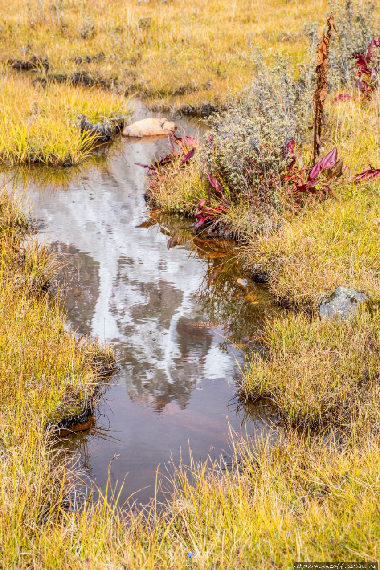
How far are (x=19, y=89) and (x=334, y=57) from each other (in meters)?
5.51

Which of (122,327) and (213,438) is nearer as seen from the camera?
(213,438)

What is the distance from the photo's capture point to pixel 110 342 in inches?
149

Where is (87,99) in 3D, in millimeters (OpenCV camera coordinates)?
(-1857, -3377, 9312)

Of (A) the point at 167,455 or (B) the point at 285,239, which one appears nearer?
(A) the point at 167,455

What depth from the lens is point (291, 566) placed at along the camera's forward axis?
1.75 meters

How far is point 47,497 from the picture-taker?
233 cm

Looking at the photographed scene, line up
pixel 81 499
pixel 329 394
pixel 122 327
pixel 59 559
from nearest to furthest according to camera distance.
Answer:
pixel 59 559 < pixel 81 499 < pixel 329 394 < pixel 122 327

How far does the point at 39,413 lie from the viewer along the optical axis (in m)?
2.86

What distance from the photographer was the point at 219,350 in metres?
3.79

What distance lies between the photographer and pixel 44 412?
2.89m

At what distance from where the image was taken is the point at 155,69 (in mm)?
12375

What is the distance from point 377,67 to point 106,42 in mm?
9262

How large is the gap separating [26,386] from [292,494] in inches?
62.3

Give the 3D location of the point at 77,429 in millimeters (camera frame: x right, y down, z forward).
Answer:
(-664, 849, 3016)

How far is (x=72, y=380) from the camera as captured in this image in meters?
3.12

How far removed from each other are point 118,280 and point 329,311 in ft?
6.58

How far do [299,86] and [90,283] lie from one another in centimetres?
480

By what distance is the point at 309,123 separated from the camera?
275 inches

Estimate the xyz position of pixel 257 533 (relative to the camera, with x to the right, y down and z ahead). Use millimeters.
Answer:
(255, 940, 1937)

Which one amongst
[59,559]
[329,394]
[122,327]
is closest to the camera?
[59,559]

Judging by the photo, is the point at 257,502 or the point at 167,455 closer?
the point at 257,502

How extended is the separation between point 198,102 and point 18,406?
29.8 ft
